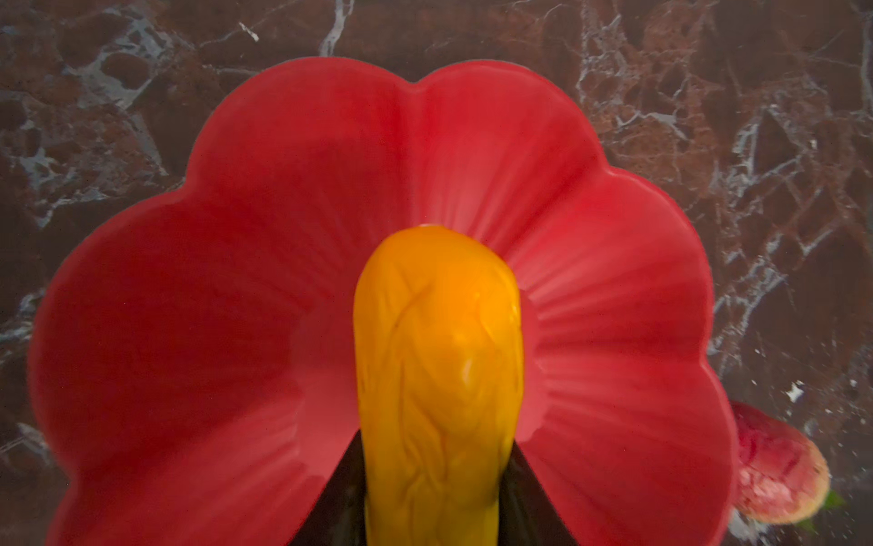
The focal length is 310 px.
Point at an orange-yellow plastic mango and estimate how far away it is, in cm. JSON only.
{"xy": [438, 310], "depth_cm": 6.4}
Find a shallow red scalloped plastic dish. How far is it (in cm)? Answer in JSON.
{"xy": [192, 362], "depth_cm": 11.7}
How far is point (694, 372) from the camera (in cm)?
13.2
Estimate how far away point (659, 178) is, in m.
0.196
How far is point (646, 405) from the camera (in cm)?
14.4
